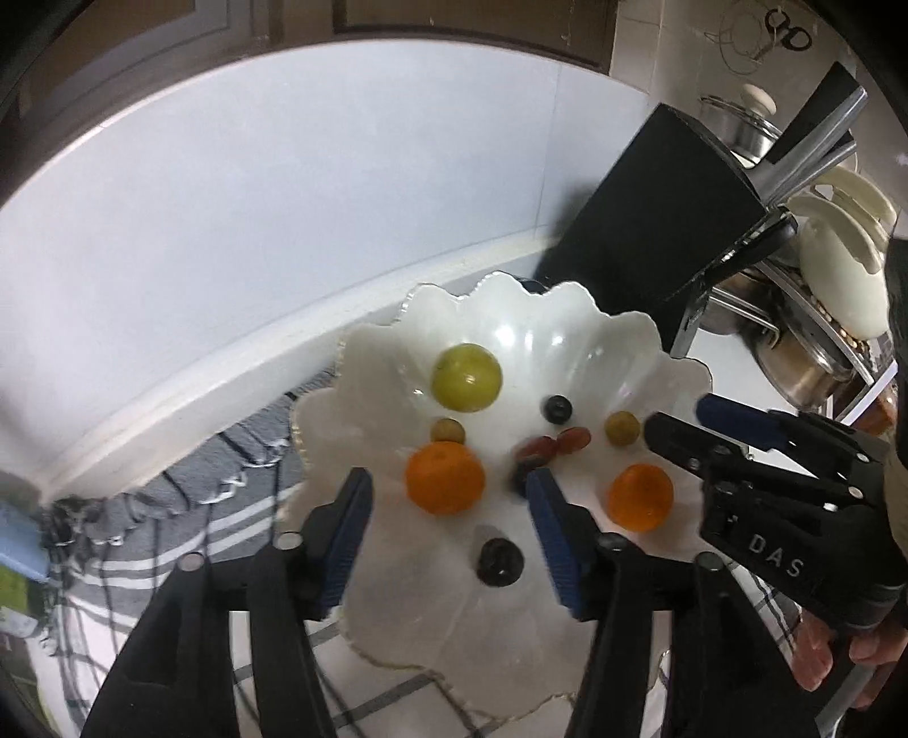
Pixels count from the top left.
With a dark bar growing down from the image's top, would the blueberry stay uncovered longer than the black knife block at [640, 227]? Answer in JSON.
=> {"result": "yes"}
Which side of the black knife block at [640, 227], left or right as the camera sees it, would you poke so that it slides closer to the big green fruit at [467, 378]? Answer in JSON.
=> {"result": "right"}
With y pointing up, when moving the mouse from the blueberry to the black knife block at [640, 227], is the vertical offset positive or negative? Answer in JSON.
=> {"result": "positive"}
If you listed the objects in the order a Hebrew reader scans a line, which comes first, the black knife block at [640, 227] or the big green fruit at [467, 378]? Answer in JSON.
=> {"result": "the black knife block"}
